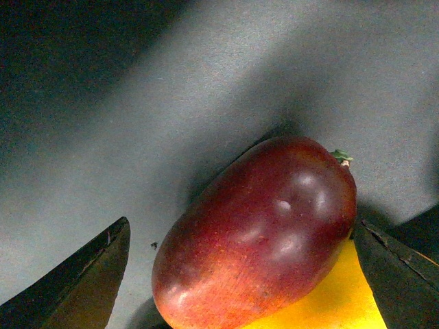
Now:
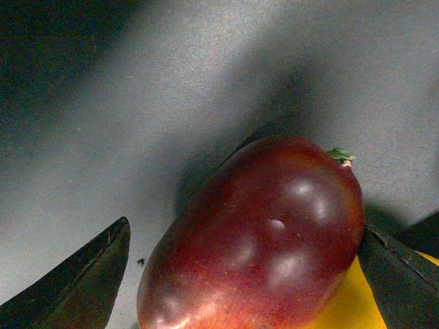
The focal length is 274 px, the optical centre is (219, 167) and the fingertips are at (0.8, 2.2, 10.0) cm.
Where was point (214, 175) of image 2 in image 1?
[234, 163]
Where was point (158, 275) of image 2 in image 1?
[178, 245]
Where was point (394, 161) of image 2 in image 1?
[386, 165]
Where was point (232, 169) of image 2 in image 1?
[250, 159]
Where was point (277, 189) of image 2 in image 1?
[286, 177]
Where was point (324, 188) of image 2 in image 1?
[326, 179]
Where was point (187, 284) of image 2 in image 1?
[204, 252]
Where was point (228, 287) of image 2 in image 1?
[240, 255]
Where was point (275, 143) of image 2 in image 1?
[286, 141]
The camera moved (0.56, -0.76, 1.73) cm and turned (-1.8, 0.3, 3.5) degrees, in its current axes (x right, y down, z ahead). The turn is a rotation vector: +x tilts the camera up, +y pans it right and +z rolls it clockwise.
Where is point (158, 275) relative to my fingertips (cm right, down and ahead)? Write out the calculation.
In image 1: (178, 245)
Lens distortion: small
With the camera's turn undone = (178, 245) rotated by (1.8, -0.3, -3.5) degrees = (181, 238)
Shift in y = 238 - 275 = -37 px
Pixels from centre = 238 - 167 = 71 px
Depth = (focal length * move down - pixels from centre * move ahead) / shift = (274 * (-0.76) - 71 * 1.73) / (-37) = (-208.24 - 122.83) / (-37) = -331.07 / (-37) = 8.9 cm
Right of the camera = (x - centre x) * depth / focal length = (158 - 219) * 8.9 / 274 = -2.0 cm
Down from the camera = (y - centre y) * depth / focal length = (275 - 167) * 8.9 / 274 = 3.5 cm
From the fingertips = (right, down, depth) - fingertips = (-2.0, 3.5, 8.9) - (0.8, 2.2, 10.0) = (-2.8, 1.3, -1.1) cm
If I closed now, would that point be between the fingertips? maybe
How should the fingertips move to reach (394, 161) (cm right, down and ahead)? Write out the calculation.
In image 1: (386, 165)
Lens distortion: small
With the camera's turn undone = (386, 165) rotated by (1.8, -0.3, -3.5) degrees = (384, 146)
Shift in y = 146 - 161 = -15 px
Pixels from centre = 146 - 167 = -21 px
Depth = (focal length * move down - pixels from centre * move ahead) / shift = (274 * (-0.76) - (-21) * 1.73) / (-15) = (-208.24 - (-36.33)) / (-15) = -171.91 / (-15) = 11.5 cm
Right of the camera = (x - centre x) * depth / focal length = (394 - 219) * 11.5 / 274 = 7.3 cm
Down from the camera = (y - centre y) * depth / focal length = (161 - 167) * 11.5 / 274 = -0.3 cm
From the fingertips = (right, down, depth) - fingertips = (7.3, -0.3, 11.5) - (0.8, 2.2, 10.0) = (6.5, -2.5, 1.5) cm
If I closed now, would that point be between the fingertips? no
